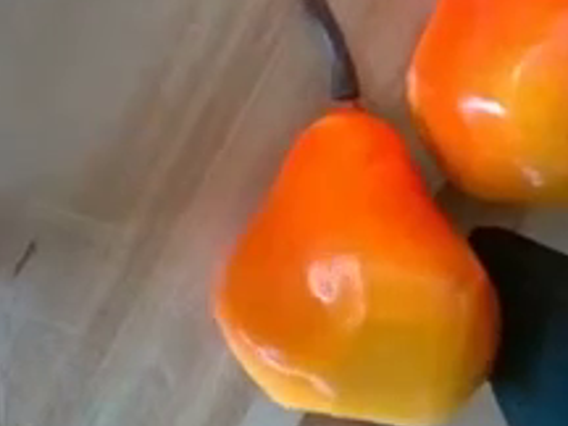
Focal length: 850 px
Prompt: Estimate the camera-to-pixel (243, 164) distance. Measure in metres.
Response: Approx. 0.112 m

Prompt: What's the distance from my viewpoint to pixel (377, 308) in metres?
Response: Approx. 0.093 m

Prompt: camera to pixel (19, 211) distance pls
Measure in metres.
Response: Approx. 0.106 m

